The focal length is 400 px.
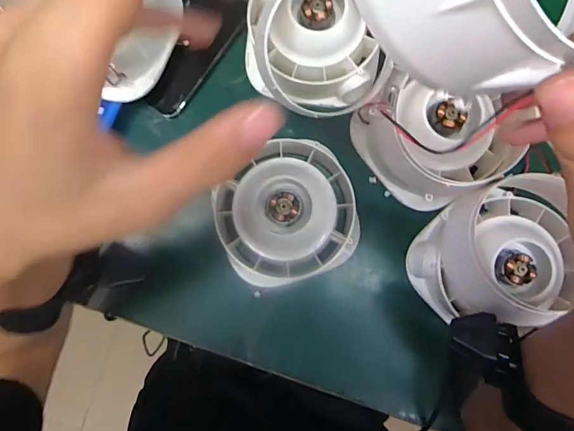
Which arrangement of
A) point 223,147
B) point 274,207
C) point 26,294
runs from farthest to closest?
point 274,207
point 26,294
point 223,147

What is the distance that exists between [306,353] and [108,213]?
12.33 inches

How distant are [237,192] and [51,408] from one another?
41.20 inches

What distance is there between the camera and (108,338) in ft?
3.809

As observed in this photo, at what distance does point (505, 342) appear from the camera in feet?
0.922

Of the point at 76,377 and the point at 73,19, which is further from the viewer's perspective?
the point at 76,377

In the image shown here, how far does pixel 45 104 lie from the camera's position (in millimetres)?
116

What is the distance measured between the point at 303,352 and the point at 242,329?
0.065m

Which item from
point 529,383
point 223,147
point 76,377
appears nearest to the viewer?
point 223,147

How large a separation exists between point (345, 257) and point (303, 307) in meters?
0.067

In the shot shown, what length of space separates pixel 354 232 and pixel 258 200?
0.376 feet

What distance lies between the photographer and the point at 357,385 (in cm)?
40.4

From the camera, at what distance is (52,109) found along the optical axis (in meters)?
0.117

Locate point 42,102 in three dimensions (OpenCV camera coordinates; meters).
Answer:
(-0.070, -0.032, 0.115)

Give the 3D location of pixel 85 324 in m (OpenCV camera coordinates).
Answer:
(-0.562, 0.305, 1.124)

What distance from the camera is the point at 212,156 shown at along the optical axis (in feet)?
0.436

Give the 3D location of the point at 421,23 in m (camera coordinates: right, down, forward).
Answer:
(0.042, -0.060, 0.127)

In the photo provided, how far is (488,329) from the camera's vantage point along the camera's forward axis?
0.888 feet

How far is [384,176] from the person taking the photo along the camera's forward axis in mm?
413

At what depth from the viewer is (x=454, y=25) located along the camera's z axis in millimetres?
123

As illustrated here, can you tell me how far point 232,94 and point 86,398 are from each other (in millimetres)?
1060

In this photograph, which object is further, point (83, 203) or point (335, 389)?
point (335, 389)

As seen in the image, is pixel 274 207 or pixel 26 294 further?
pixel 274 207
